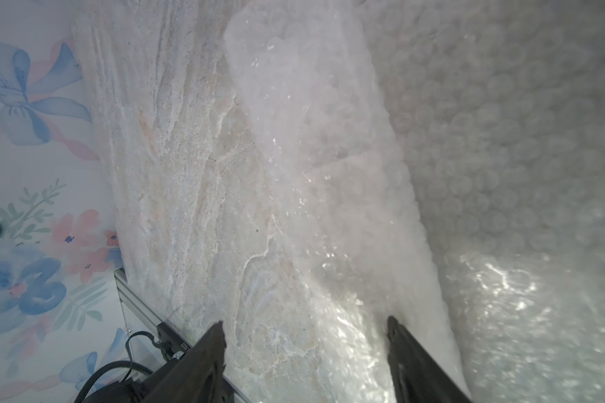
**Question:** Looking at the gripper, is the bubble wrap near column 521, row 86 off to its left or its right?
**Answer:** right

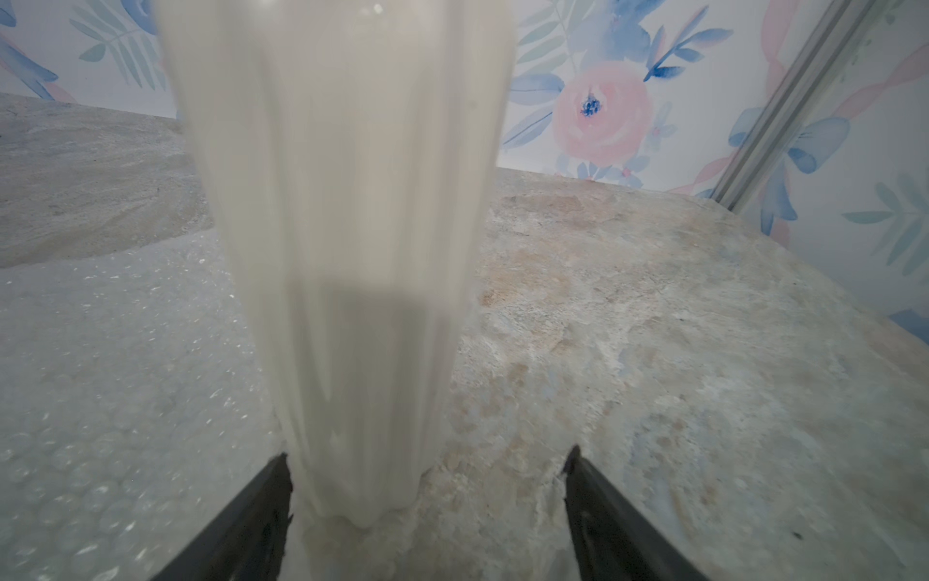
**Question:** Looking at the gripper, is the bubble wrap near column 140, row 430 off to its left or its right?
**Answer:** left

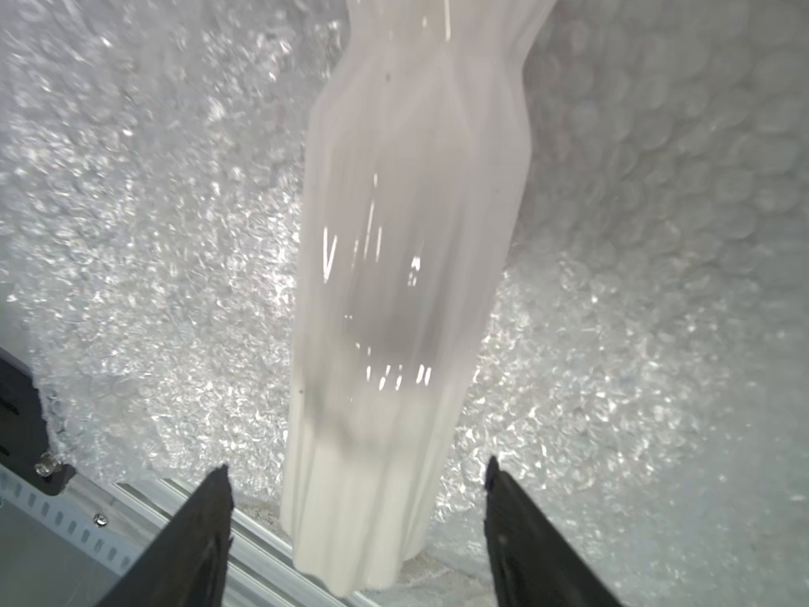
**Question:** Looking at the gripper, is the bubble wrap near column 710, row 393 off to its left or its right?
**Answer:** right

